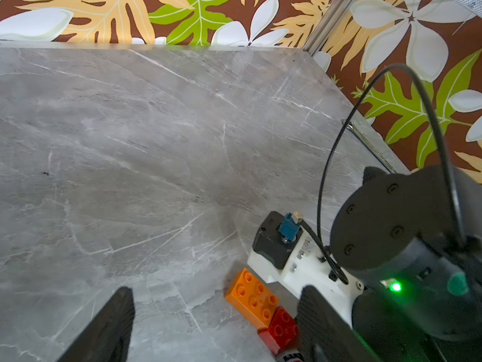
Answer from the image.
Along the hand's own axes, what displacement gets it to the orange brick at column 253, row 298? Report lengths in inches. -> You'd move 1.5 inches right, 6.3 inches down and 4.6 inches forward.
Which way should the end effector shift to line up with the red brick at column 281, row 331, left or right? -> For the red brick at column 281, row 331, it's right.
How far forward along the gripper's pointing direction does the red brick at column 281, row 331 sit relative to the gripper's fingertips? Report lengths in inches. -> Estimated 3.9 inches.
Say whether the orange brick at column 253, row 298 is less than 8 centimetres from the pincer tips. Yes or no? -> No
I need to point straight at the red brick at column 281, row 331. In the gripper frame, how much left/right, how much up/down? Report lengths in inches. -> In the gripper's frame, pointing the fingers straight at the red brick at column 281, row 331 calls for a shift of 2.6 inches right and 7.2 inches down.
